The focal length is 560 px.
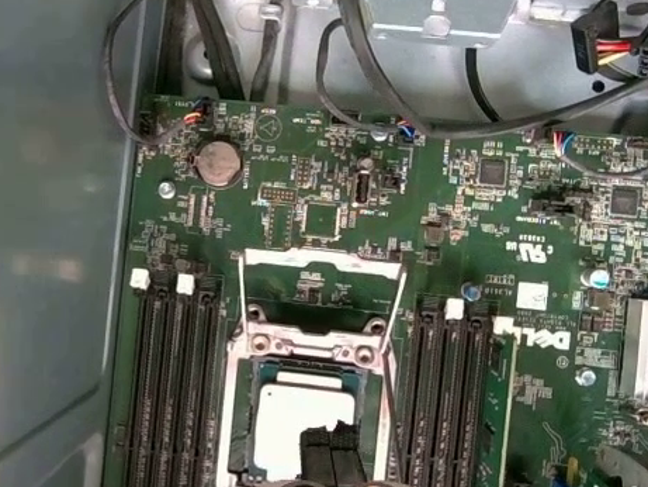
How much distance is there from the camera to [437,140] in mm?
252

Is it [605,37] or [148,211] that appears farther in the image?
[148,211]

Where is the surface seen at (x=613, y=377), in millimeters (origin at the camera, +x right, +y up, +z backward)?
(127, -59, -256)

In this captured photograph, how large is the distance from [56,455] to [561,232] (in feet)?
0.75

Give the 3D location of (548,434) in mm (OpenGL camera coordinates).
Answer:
(99, -84, -257)

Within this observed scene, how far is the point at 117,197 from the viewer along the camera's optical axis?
0.24 m

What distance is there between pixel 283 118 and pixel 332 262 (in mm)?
69

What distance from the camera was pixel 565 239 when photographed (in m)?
0.25

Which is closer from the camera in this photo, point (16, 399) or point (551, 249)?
point (16, 399)

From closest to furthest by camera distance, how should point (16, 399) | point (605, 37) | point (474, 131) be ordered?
point (16, 399) < point (605, 37) < point (474, 131)

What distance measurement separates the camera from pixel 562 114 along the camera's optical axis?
24.0cm

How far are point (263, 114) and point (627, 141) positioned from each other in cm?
16.2

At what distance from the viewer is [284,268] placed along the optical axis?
0.832 feet

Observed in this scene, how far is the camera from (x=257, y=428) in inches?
9.72

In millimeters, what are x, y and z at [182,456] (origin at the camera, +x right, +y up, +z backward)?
(-65, -97, -254)

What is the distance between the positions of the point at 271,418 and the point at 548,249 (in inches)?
5.62

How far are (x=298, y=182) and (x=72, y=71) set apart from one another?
10.6cm

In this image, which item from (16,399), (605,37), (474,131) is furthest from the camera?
(474,131)

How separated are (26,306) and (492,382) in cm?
18.3

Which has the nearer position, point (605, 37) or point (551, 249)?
point (605, 37)

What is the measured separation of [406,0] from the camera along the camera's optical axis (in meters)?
0.17

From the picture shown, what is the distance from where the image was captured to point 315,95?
26.6cm

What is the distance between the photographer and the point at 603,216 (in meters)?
0.25
